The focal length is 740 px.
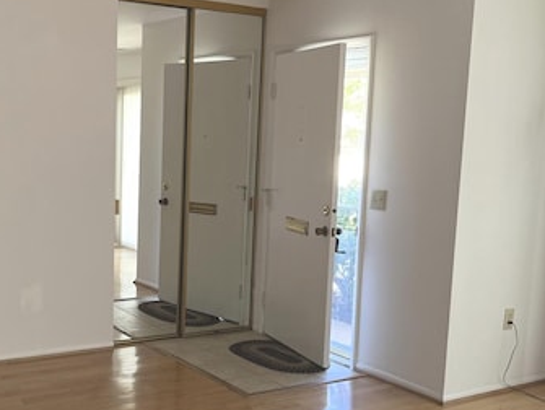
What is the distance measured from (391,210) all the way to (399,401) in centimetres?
112

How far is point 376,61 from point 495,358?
1929 millimetres

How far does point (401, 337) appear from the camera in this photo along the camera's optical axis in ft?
15.0

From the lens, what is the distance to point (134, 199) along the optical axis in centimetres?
871

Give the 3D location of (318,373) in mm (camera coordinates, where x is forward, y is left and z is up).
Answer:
(4708, -283, -1064)

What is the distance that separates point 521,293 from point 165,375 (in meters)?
2.21

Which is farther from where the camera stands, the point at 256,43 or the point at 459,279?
the point at 256,43

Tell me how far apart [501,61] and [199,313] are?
9.53 ft

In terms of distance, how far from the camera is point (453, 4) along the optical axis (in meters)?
4.24

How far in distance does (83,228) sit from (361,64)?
7.40ft

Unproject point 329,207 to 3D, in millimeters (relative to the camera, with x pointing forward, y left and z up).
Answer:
(4742, -352, -17)

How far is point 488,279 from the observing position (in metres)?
4.46

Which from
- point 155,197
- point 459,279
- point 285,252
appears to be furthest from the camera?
point 155,197

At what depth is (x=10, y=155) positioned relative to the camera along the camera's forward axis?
14.4ft

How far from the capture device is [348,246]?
5.56 m

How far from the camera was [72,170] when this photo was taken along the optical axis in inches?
183

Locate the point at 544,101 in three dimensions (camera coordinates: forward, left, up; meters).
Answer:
(4.58, -1.58, 0.60)

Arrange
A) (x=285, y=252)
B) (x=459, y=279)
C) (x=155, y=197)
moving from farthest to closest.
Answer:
(x=155, y=197)
(x=285, y=252)
(x=459, y=279)

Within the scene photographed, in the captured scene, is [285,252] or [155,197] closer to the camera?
[285,252]

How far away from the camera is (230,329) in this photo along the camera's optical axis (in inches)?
222

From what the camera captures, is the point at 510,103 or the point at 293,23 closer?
the point at 510,103

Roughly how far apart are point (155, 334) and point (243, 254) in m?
0.91

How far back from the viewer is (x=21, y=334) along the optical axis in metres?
4.54
